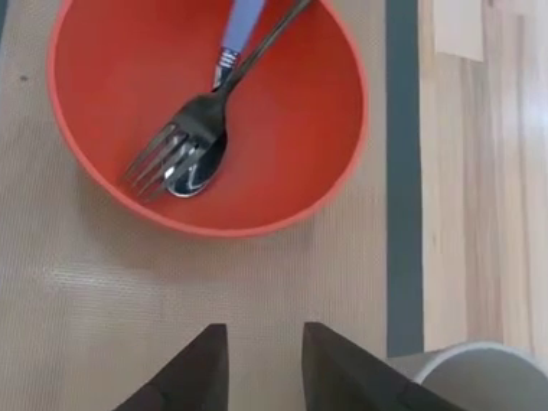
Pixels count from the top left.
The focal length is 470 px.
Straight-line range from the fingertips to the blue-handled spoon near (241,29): 0.189 m.
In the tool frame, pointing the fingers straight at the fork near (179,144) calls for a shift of 0.035 m to the left and 0.026 m up.
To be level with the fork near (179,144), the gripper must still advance 0.158 m.
